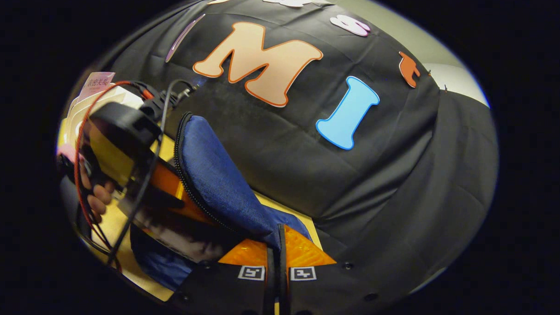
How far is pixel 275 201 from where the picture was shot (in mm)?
545

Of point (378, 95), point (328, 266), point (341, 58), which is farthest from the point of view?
point (378, 95)

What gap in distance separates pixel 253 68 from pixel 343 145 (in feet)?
1.379

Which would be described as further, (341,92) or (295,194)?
(295,194)

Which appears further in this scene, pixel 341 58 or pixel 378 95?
pixel 378 95

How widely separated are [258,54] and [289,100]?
211 millimetres

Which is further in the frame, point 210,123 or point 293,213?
point 293,213

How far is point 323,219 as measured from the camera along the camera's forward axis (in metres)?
0.577

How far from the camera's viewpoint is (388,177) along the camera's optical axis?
531mm

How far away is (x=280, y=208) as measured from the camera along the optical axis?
524 millimetres

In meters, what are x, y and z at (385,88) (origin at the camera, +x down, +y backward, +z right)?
(-0.330, -0.429, 0.431)

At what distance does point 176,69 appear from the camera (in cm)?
35.9

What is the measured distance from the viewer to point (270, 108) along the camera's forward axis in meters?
0.442

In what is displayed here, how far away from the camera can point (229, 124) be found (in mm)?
458

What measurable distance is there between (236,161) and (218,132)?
131mm

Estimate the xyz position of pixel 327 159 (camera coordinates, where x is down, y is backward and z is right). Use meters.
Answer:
(0.008, -0.494, 0.165)

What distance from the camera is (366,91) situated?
0.431 metres

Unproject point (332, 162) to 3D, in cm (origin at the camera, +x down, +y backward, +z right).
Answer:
(1.9, -49.7, 18.3)

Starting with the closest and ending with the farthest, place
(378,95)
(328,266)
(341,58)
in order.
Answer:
1. (328,266)
2. (341,58)
3. (378,95)

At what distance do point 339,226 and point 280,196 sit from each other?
0.353 m

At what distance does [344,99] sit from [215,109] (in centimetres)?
43.9

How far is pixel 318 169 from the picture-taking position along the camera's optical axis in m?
0.503

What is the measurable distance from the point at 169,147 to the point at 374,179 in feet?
2.731
